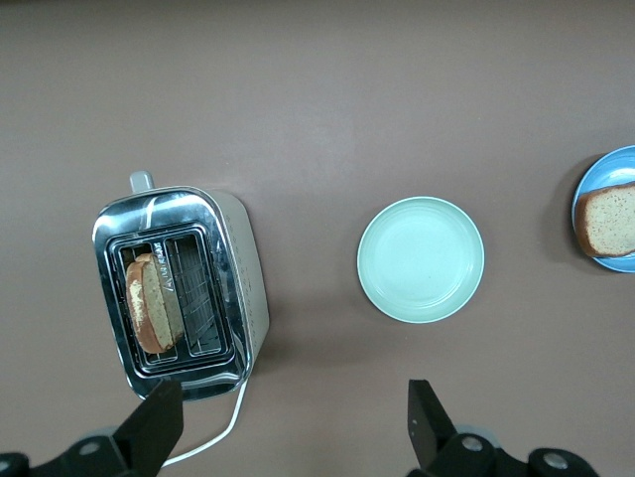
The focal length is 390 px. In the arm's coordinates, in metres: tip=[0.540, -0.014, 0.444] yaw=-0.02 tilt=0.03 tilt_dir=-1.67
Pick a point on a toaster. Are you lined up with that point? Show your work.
Toaster: at (224, 268)
Where the gripper would land: (315, 249)
Gap right in the image ≈ -0.098 m
Gap up in the image ≈ 0.004 m
Image right, in the arm's axes = (cos(yaw), sin(yaw)) = (cos(-0.02), sin(-0.02)) = (1.000, -0.020)
Image up, in the arm's axes = (-sin(yaw), cos(yaw)) = (0.020, 1.000)
Move = gap right × image right + gap up × image up = -0.098 × (1.000, -0.020) + 0.004 × (0.020, 1.000) = (-0.098, 0.006) m
Goal = tip + move = (0.540, -0.014) + (-0.098, 0.006) = (0.442, -0.008) m
Distance to move = √((-0.098)² + 0.006²) = 0.098 m
Lined up (within 0.02 m)? 0.098 ≥ 0.02, so no
